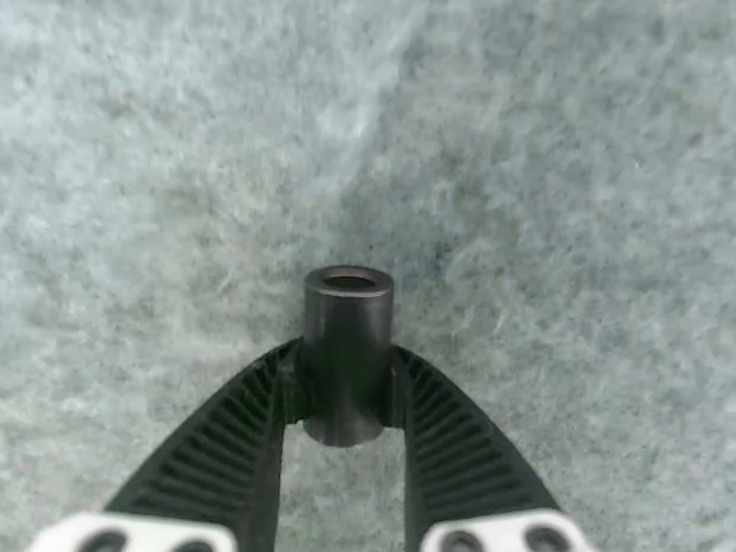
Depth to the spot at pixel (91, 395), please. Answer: approx. 12.9 cm
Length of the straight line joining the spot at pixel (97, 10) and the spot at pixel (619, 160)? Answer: approx. 11.6 cm
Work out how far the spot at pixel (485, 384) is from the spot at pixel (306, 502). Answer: approx. 5.4 cm
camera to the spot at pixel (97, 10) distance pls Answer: approx. 11.1 cm
